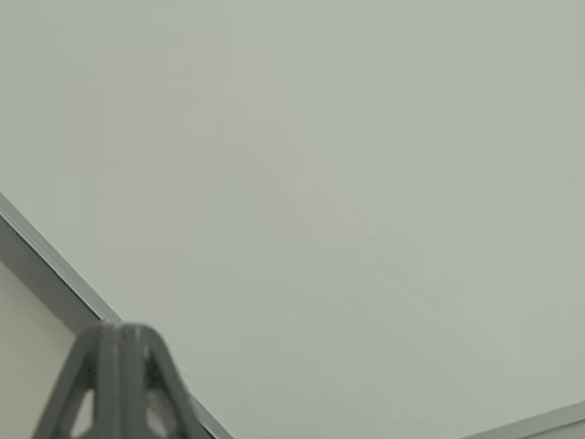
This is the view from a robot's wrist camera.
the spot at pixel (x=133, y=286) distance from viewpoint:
0.745 m
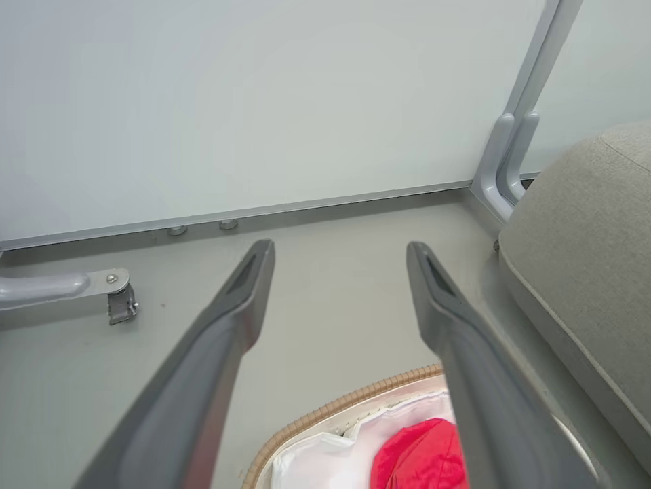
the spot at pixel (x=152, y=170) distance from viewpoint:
0.530 m
